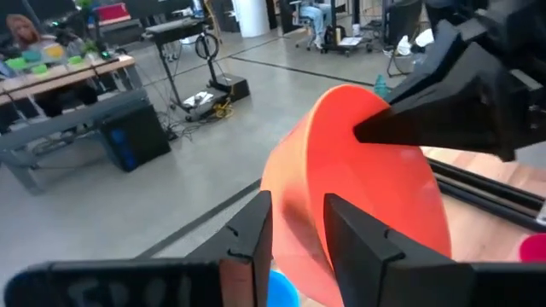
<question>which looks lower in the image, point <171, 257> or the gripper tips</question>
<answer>point <171, 257></answer>
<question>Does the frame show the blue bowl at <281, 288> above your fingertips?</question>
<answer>no</answer>
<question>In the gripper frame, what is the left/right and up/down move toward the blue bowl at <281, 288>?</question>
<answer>0.1 cm to the left / 27.8 cm down</answer>
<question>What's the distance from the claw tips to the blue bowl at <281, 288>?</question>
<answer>36.0 cm</answer>
